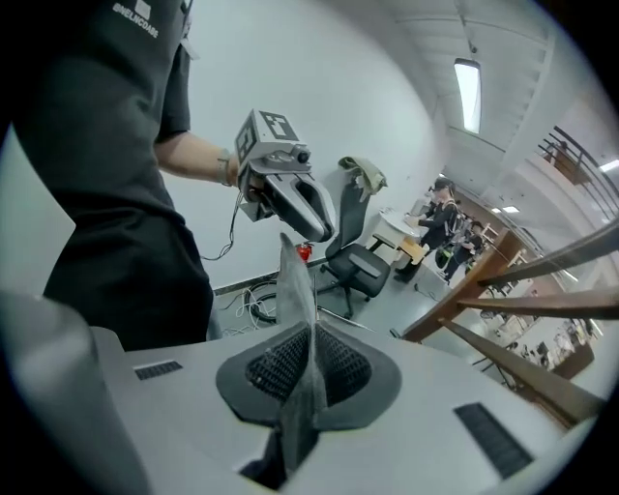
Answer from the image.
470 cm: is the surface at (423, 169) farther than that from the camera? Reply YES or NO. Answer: NO
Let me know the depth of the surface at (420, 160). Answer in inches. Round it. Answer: 68 in.
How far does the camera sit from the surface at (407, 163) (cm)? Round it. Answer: The depth is 159 cm.
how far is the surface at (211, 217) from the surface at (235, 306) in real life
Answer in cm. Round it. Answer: Around 76 cm.
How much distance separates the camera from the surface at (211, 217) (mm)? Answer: About 758 mm from the camera.
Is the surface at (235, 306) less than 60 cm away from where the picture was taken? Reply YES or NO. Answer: NO
